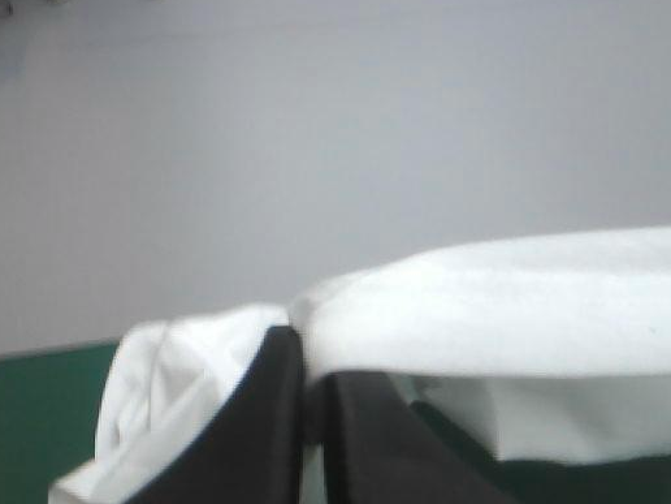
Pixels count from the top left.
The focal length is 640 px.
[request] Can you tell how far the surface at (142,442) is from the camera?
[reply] The surface at (142,442) sits about 41.1 cm away.
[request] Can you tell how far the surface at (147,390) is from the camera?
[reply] The surface at (147,390) sits about 43.7 cm away.
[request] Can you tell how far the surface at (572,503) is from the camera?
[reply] The surface at (572,503) sits about 40.5 cm away.
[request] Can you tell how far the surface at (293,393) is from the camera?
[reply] The surface at (293,393) sits about 9.7 cm away.
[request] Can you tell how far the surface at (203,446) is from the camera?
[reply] The surface at (203,446) sits about 8.0 cm away.
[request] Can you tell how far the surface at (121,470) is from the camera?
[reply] The surface at (121,470) sits about 40.2 cm away.
